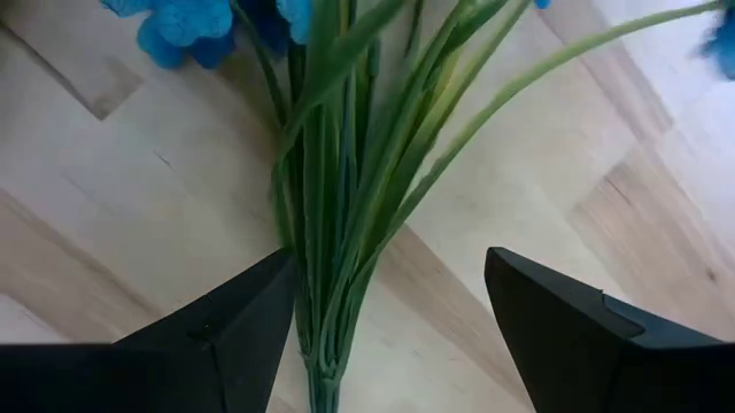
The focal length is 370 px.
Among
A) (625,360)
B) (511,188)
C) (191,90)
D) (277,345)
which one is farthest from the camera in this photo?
(511,188)

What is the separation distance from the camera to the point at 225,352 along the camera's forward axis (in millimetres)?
62

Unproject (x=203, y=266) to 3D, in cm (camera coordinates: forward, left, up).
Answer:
(11.8, 5.1, -2.0)

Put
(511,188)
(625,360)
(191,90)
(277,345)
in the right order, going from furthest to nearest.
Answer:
(511,188), (191,90), (277,345), (625,360)

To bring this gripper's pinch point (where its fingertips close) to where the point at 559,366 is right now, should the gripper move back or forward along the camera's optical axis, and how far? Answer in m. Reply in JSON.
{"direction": "back", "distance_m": 0.035}

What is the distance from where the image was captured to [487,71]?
0.12m

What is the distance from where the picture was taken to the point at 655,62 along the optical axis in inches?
5.34

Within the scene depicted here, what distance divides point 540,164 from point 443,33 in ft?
0.19

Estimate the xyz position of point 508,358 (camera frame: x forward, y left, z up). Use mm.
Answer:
(141, -54, -59)

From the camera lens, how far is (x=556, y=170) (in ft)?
0.44

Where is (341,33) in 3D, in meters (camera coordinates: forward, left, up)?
(0.105, 0.007, 0.047)

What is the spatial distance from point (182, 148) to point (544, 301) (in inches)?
4.18

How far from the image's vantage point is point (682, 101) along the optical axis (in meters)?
0.14

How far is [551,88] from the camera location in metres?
0.13

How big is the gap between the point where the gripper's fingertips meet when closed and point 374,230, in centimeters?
1.5

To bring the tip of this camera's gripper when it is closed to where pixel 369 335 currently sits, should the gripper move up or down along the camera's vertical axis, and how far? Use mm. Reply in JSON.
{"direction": "down", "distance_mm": 28}

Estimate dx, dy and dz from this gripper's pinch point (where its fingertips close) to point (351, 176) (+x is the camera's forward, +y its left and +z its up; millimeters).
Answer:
(3, 15, 26)

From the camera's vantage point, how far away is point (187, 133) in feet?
0.37

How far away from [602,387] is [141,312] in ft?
0.40

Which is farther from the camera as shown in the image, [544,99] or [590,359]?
[544,99]

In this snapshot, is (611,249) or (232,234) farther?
(611,249)

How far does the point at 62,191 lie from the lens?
10.9 centimetres

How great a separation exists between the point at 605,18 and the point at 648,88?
0.101 feet

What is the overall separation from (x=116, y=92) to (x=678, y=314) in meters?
0.22

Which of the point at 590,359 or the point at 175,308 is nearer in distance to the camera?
the point at 590,359

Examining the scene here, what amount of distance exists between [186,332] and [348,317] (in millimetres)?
66

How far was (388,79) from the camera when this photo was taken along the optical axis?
0.382ft
